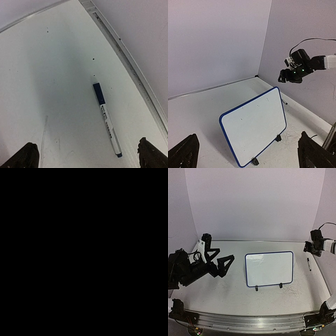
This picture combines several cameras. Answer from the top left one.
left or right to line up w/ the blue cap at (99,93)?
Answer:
right
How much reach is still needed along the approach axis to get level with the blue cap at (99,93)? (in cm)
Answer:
15.9
